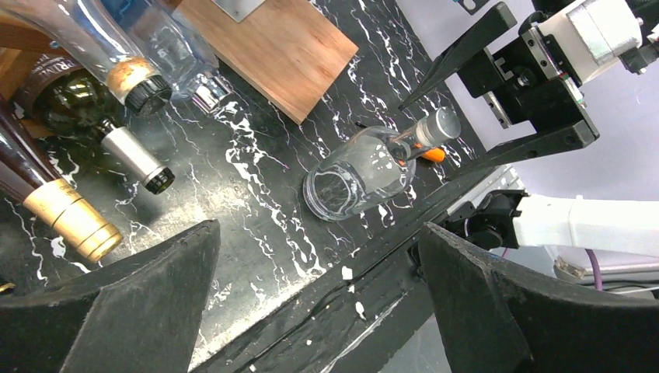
Query: Estimate how far from the lens the silver capsule is.
[1] 32 cm
[2] 64 cm
Result: 1
Query: How long is it, the silver capsule?
[1] 16 cm
[2] 7 cm
[3] 3 cm
[4] 2 cm
Result: 2
Query: Am I right that the silver capsule is wider than 5 cm?
[1] Yes
[2] No
Result: 2
Query: Distance from the gold-foil bottle seen at column 62, row 210 to the silver capsule seen at column 128, row 151?
[1] 10 cm
[2] 4 cm
Result: 1
